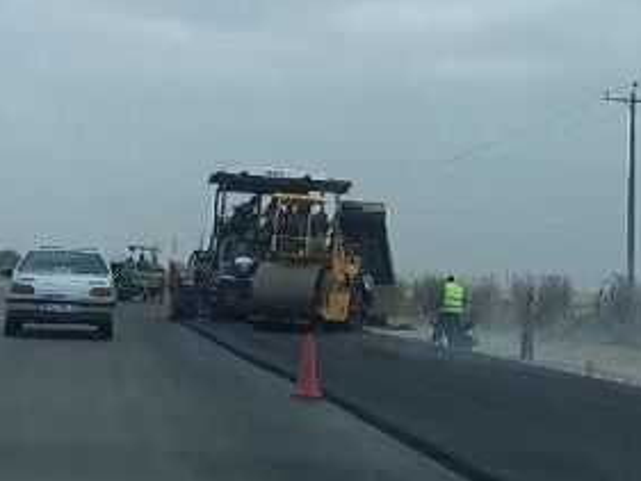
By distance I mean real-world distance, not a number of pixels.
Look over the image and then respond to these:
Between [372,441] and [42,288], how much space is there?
1730cm

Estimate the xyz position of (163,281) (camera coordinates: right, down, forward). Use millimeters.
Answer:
(-5592, 1462, 67828)

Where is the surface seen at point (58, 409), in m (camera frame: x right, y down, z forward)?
(-2.53, 1.63, 18.45)

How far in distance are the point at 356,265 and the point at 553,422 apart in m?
26.5

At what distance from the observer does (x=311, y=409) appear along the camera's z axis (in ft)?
65.4

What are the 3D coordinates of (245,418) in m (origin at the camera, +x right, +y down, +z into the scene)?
(-0.72, 1.71, 18.42)

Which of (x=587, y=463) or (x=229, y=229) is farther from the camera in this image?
(x=229, y=229)

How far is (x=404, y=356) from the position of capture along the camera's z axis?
29.4 meters

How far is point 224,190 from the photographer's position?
47.2 m

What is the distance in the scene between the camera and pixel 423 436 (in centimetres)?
1678

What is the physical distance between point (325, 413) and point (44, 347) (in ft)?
38.8

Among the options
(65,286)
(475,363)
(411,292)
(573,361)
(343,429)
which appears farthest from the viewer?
(411,292)

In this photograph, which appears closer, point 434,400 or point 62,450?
point 62,450

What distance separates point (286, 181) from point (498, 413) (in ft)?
91.6

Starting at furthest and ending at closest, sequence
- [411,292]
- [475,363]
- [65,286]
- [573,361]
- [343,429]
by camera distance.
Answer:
[411,292]
[573,361]
[65,286]
[475,363]
[343,429]

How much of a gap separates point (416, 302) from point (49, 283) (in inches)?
1398

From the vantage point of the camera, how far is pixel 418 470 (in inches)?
578

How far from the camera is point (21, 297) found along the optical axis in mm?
33545

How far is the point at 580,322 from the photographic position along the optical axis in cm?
5704

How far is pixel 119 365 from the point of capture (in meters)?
26.0

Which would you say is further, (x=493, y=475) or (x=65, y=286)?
(x=65, y=286)

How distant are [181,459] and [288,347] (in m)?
19.0

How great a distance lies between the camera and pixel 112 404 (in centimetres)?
1924
